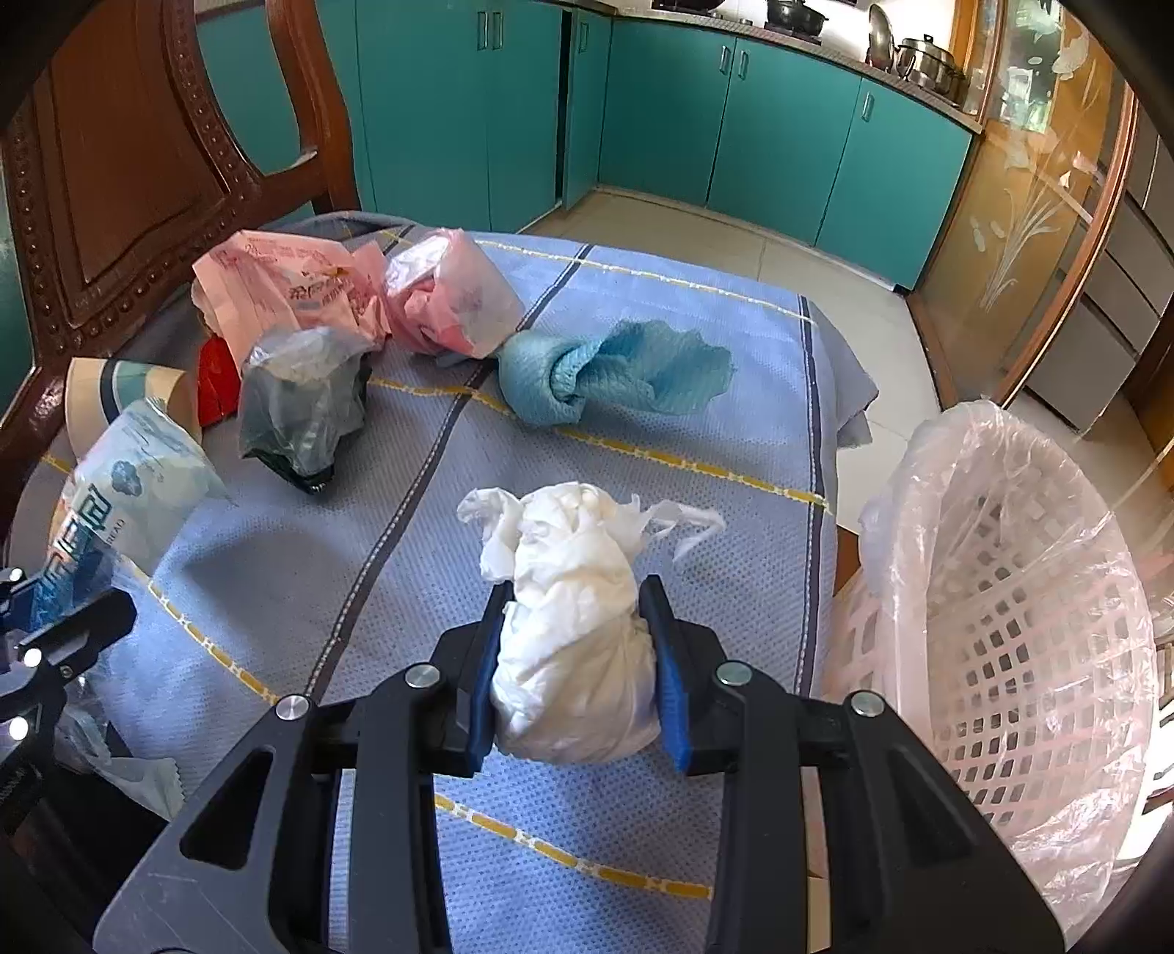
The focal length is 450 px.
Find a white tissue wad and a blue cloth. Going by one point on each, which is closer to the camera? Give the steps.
White tissue wad: at (572, 693), depth ≈ 7.7 cm
Blue cloth: at (646, 365), depth ≈ 17.2 cm
Depths: 7.7 < 17.2
Closer to the camera: white tissue wad
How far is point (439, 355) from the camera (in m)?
0.216
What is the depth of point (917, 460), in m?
0.132
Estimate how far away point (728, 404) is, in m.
0.210
